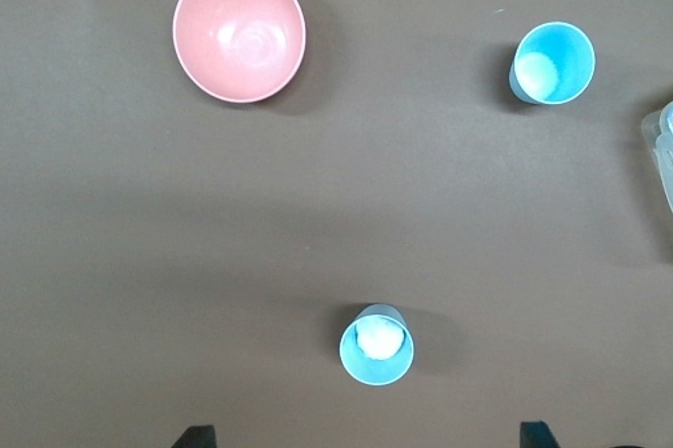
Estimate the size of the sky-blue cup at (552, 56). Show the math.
True span ≈ 8.2 cm
Edges: (552, 23), (552, 103)
Apparent span = 103 - 23 = 80 px
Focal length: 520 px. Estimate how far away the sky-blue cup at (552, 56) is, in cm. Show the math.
Distance = focal length * true span / apparent span = 520 * 8.2 / 80 = 53.3 cm
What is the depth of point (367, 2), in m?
0.551
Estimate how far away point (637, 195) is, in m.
0.579
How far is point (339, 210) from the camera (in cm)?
58.8
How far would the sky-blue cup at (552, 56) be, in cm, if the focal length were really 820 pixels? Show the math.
Distance = focal length * true span / apparent span = 820 * 8.2 / 80 = 84.0 cm
